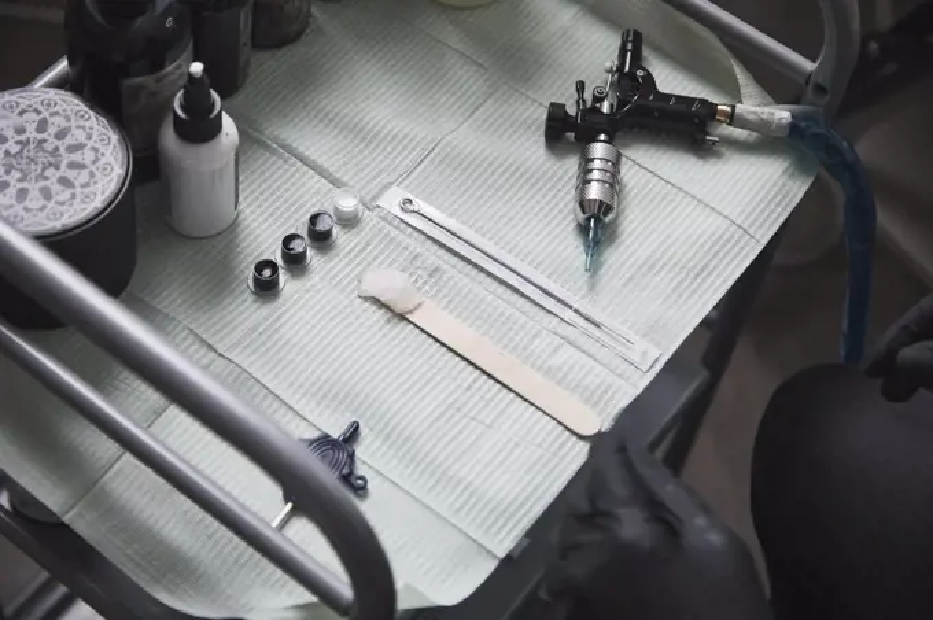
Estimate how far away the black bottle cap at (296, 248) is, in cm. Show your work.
Edge pixels: (294, 232), (294, 268)
Physical span ≈ 2.3 cm
Span in pixels = 268 - 232 = 36 px
Focal length ≈ 1240 px
Distance = focal length * physical span / span in pixels = 1240 * 2.3 / 36 = 79.2 cm
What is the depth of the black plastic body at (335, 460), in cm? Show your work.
Edge pixels: (339, 434), (362, 496)
Physical span ≈ 3.9 cm
Span in pixels = sqrt((362 - 339)^2 + (496 - 434)^2) = 66 px
Distance = focal length * physical span / span in pixels = 1240 * 3.9 / 66 = 73.3 cm
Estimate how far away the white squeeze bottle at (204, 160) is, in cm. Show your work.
Edge pixels: (198, 61), (198, 238)
Physical span ≈ 10.9 cm
Span in pixels = 238 - 61 = 177 px
Distance = focal length * physical span / span in pixels = 1240 * 10.9 / 177 = 76.4 cm
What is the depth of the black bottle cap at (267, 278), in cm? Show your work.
Edge pixels: (265, 258), (265, 293)
Physical span ≈ 2.3 cm
Span in pixels = 293 - 258 = 35 px
Distance = focal length * physical span / span in pixels = 1240 * 2.3 / 35 = 81.5 cm
